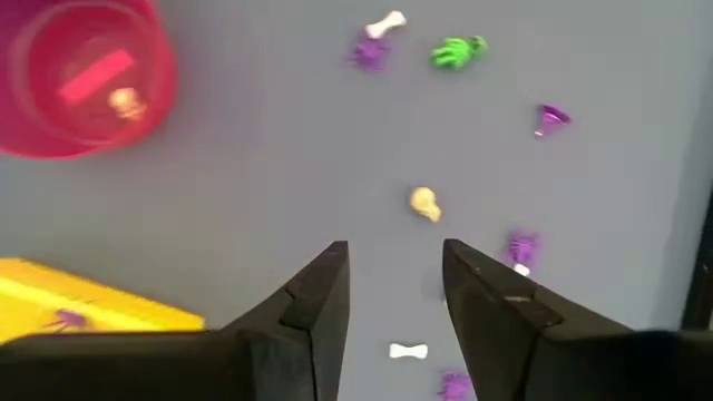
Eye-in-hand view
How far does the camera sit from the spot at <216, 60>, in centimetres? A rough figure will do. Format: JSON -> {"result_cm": 24}
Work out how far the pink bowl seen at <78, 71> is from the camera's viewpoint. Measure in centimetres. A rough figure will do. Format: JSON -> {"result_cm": 23}
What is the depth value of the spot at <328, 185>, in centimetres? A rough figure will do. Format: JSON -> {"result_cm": 25}
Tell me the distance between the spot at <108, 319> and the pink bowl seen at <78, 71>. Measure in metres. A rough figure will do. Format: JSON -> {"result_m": 0.16}
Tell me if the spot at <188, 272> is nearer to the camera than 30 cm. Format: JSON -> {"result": true}
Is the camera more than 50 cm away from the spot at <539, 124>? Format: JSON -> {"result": false}
